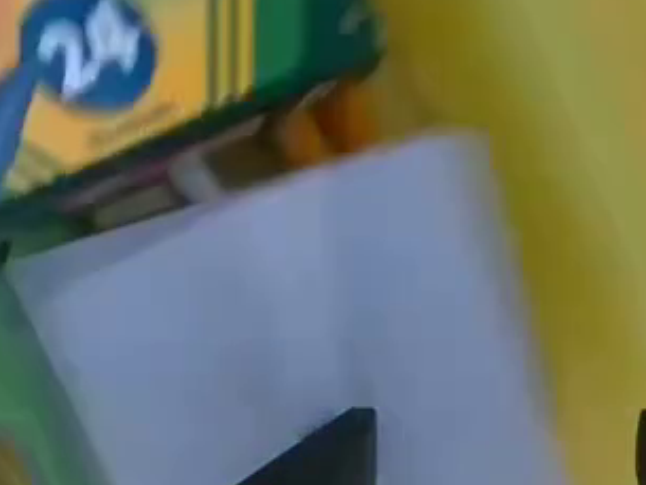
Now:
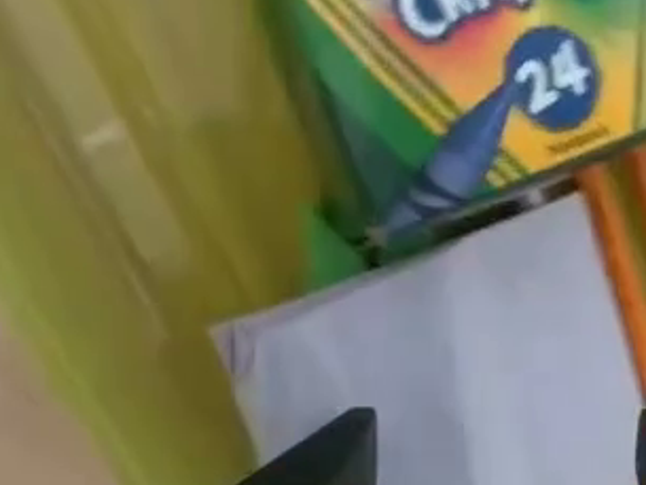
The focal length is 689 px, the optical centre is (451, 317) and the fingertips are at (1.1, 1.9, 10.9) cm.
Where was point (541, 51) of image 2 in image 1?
[69, 15]
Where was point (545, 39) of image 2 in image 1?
out of view
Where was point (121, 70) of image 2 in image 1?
out of view
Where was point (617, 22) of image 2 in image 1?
out of view
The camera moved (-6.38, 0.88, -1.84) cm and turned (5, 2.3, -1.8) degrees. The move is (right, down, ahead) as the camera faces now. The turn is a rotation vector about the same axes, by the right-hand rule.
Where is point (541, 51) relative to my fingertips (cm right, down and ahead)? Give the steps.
Match in image 1: (69, 15)
Lens distortion: small
With the camera's turn undone = (69, 15) rotated by (-5, -2.3, 1.8) degrees = (55, 66)
Parallax in x = 55 - 541 = -486 px
Pixels from centre = 55 - 451 = -396 px
Depth = (focal length · move right - pixels from centre · move ahead) / parallax = (689 · (-6.38) - (-396) · (-1.84)) / (-486) = (-4395.82 - 728.64) / (-486) = -5124.46 / (-486) = 10.5 cm
Right of the camera = (x - centre x) · depth / focal length = (541 - 451) · 10.5 / 689 = 1.4 cm
Down from the camera = (y - centre y) · depth / focal length = (51 - 317) · 10.5 / 689 = -4.1 cm
Offset = (right, down, depth) - fingertips = (1.4, -4.1, 10.5) - (1.1, 1.9, 10.9) = (0.3, -6.0, -0.4) cm
Is that point where the fingertips would close? no
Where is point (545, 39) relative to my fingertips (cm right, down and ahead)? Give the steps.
Match in image 1: out of view, so can't triangulate
Depth ≈ 10.4 cm
Right of the camera = (x - centre x) · depth / focal length = (545 - 451) · 10.4 / 689 = 1.4 cm
Down from the camera = (y - centre y) · depth / focal length = (39 - 317) · 10.4 / 689 = -4.2 cm
Offset = (right, down, depth) - fingertips = (1.4, -4.2, 10.4) - (1.1, 1.9, 10.9) = (0.3, -6.1, -0.5) cm
Is that point where the fingertips would close? no
